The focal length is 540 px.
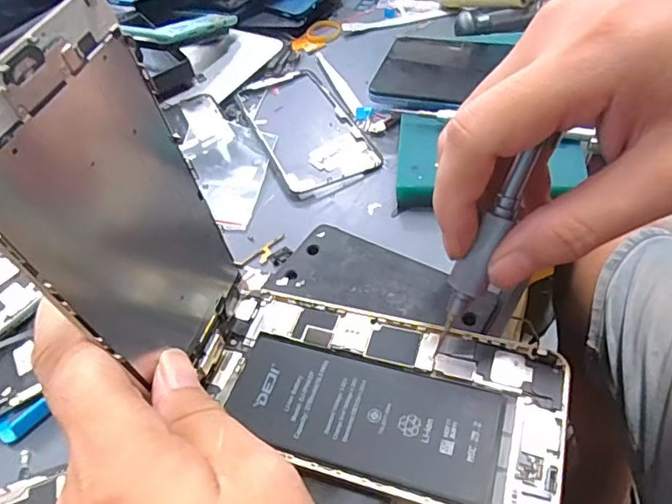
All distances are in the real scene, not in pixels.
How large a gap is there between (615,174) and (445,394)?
10.8 cm

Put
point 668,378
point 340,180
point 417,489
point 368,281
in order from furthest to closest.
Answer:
point 668,378 → point 340,180 → point 368,281 → point 417,489

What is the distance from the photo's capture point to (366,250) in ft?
0.945

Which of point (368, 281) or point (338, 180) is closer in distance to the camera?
point (368, 281)

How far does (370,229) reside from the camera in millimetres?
315

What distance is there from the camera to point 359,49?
449 mm

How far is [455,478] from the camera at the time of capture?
0.204m

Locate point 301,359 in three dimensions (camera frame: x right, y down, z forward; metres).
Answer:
(-0.016, 0.049, 0.246)

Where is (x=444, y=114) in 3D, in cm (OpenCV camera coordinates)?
(6.7, -8.6, 33.5)

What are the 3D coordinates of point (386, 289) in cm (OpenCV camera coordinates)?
(2.5, 1.9, 26.9)

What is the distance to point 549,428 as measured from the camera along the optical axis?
0.210 meters

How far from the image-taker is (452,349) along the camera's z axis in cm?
23.9

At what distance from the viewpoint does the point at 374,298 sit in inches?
10.48

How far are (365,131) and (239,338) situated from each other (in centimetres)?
18.5

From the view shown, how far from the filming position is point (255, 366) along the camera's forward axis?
247 millimetres

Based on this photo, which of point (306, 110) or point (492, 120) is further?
point (306, 110)

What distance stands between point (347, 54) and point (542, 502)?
364 mm

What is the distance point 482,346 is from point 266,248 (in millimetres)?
138

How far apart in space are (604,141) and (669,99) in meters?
0.023

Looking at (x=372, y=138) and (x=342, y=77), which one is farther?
(x=342, y=77)

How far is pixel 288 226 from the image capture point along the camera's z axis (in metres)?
0.328

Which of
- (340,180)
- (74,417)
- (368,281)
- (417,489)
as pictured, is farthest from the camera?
(340,180)
